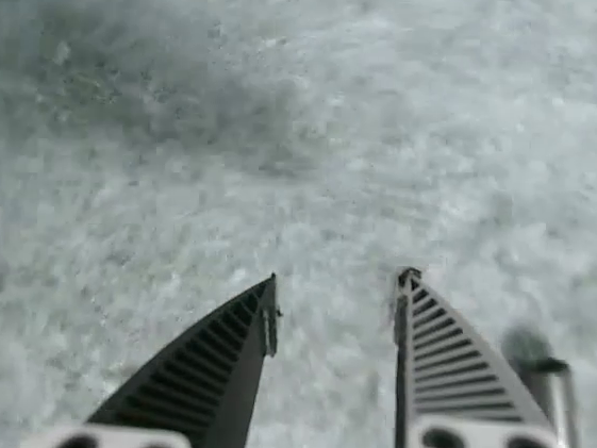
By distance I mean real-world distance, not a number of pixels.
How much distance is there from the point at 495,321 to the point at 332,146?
3.57 inches

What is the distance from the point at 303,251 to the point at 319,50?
0.074 meters

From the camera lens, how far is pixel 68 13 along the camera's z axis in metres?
0.171

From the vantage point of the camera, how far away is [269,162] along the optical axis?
6.96 inches

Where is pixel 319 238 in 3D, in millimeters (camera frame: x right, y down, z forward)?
(8, 6, 179)

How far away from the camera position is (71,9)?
171 millimetres

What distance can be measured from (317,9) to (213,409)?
0.474ft

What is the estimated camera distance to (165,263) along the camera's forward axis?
17.6 cm

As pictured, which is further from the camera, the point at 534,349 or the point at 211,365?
the point at 534,349

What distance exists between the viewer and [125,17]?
17.2cm

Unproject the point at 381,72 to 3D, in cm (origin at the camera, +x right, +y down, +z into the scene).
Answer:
(3.1, -5.6, 17.8)

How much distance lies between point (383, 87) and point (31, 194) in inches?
5.28

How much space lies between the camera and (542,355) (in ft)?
0.607

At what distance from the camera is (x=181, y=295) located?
17.6cm

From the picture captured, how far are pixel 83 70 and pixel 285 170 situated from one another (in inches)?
3.18

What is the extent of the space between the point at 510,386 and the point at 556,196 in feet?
0.392

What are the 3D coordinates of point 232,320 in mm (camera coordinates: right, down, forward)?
(-16, 24, 117)

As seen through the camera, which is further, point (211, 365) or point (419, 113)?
point (419, 113)

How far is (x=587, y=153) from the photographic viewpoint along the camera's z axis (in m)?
0.184

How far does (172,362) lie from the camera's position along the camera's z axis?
99 millimetres

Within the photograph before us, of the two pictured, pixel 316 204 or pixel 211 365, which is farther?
pixel 316 204
